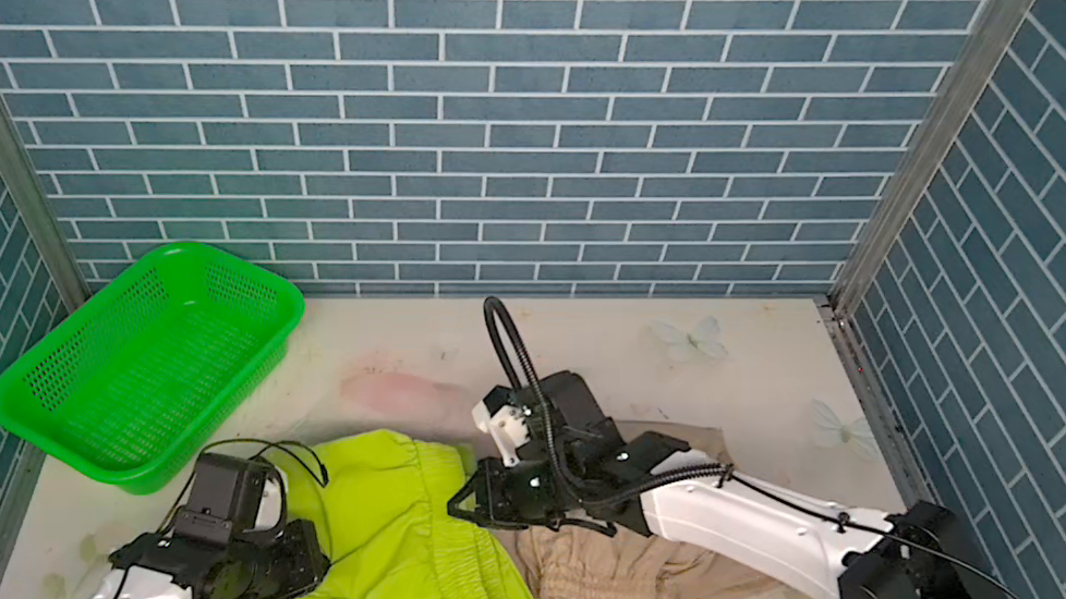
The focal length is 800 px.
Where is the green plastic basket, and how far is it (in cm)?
(140, 369), 115.8 cm
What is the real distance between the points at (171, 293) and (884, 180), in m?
1.042
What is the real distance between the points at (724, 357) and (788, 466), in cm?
19.3
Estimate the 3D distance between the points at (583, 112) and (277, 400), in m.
0.567
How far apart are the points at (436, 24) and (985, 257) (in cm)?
71.7
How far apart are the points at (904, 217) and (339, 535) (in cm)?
90.6
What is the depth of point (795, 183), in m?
1.122
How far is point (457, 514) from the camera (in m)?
0.868
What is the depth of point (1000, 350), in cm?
94.0
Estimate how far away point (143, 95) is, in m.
1.024
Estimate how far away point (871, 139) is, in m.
1.078
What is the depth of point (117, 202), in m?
1.157
